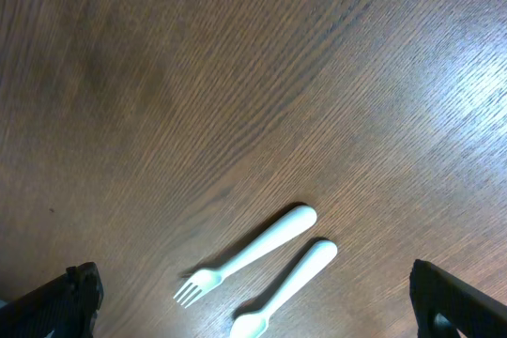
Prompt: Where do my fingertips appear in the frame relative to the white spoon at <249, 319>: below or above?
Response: In the frame, the fingertips are above the white spoon at <249, 319>.

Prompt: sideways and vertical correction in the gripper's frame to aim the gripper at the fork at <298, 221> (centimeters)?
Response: Move the gripper 4.0cm right and 7.0cm down.

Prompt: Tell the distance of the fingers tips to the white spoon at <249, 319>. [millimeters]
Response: I estimate 240mm.

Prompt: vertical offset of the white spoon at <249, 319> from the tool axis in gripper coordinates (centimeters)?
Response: Go 19.3cm down.

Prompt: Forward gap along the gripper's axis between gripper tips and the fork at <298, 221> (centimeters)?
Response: Looks like 13.4cm.

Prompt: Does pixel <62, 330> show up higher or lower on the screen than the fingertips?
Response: In the camera image, pixel <62, 330> appears lower than the fingertips.

